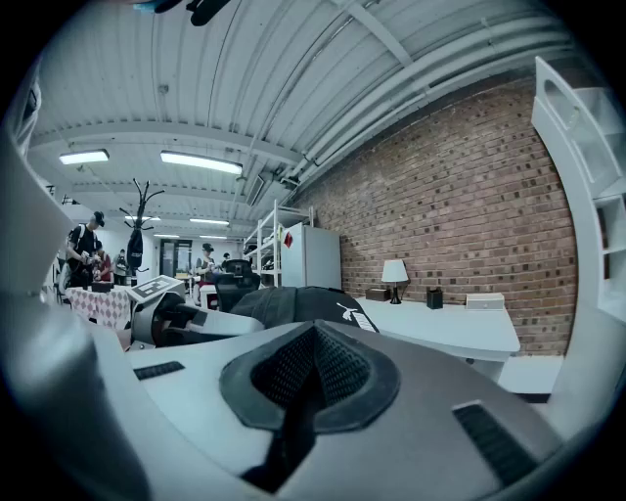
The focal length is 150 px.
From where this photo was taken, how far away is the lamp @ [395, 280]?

Approximately 103.6 centimetres

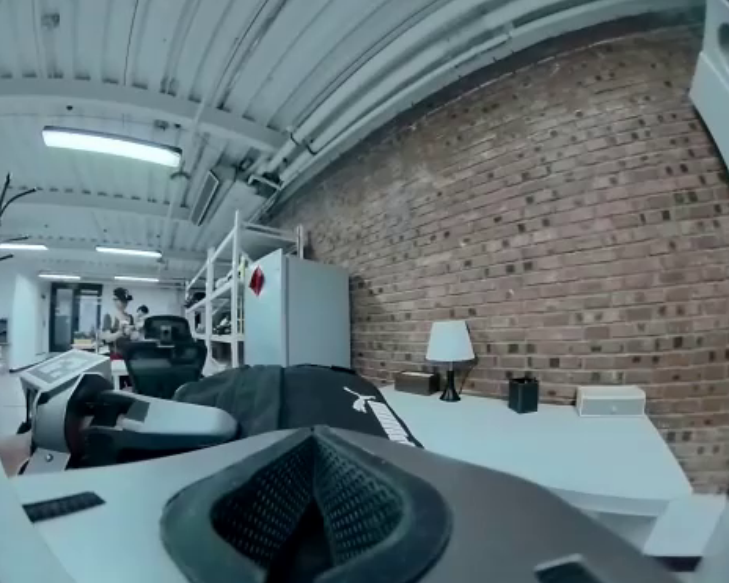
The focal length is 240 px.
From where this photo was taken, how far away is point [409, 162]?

Approximately 145.3 centimetres

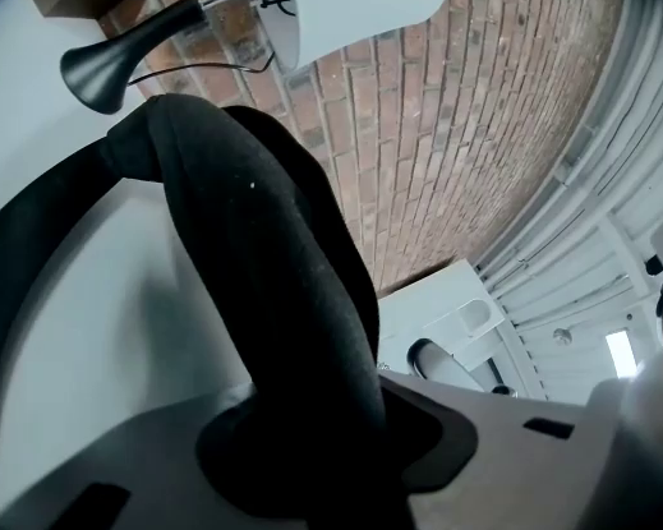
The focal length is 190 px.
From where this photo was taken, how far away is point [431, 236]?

Approximately 94.2 centimetres

